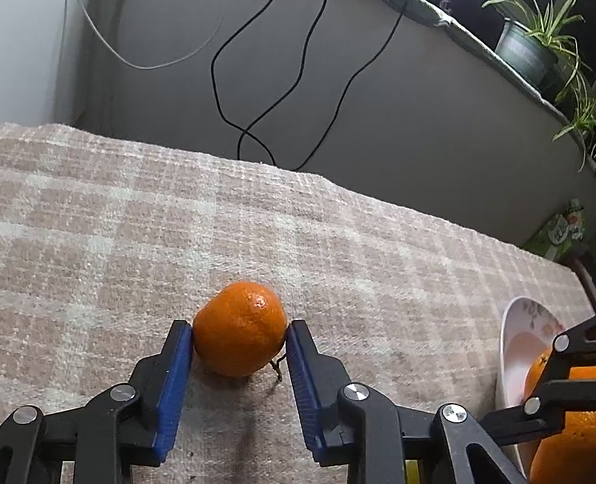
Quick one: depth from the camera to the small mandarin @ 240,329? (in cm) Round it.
11 cm

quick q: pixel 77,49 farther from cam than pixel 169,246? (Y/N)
Y

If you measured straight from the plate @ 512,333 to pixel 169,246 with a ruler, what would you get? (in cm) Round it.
23 cm

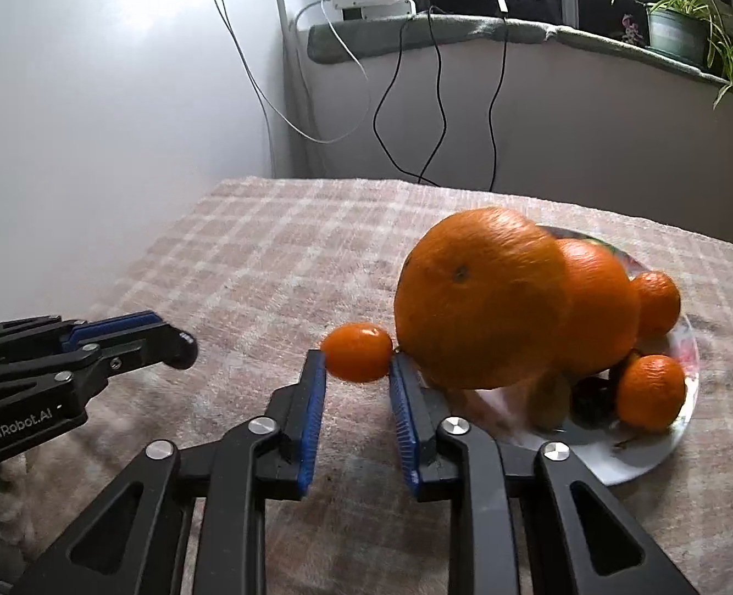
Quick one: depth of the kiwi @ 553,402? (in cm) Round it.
13 cm

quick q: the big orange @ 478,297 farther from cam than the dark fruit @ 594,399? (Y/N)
N

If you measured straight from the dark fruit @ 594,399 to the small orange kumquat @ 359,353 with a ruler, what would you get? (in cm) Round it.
12 cm

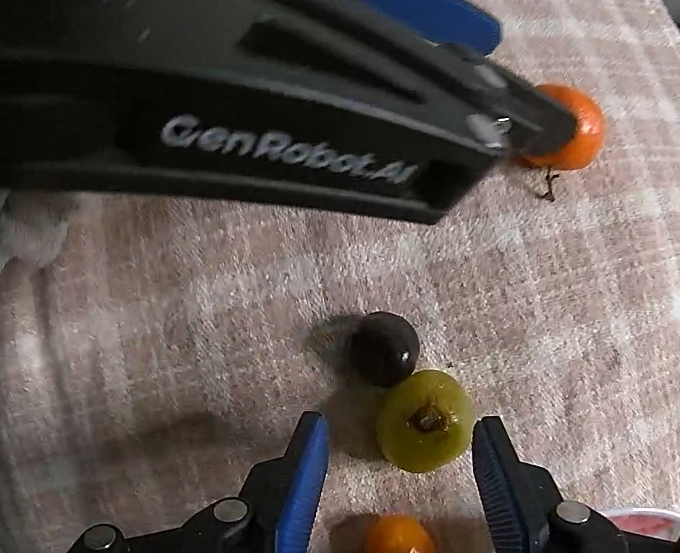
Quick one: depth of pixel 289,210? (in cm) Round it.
16 cm

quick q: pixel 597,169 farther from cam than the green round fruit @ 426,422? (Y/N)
Y

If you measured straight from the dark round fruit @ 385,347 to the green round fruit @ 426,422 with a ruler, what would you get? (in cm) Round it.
3 cm

